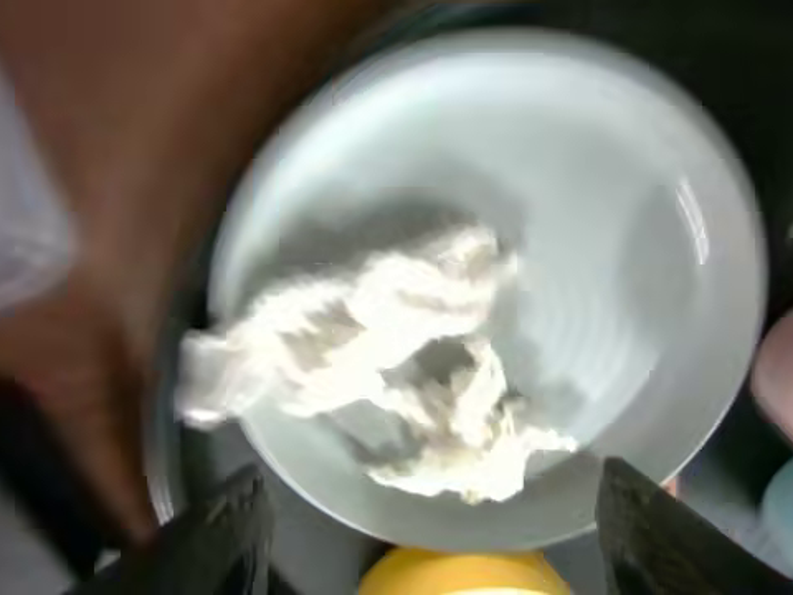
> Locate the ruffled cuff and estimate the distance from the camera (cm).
No ruffled cuff in view
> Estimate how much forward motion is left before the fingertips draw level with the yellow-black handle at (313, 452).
Yellow-black handle not visible
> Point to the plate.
(620, 248)
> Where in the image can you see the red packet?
Not found
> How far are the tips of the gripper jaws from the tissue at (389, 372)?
12.0 cm
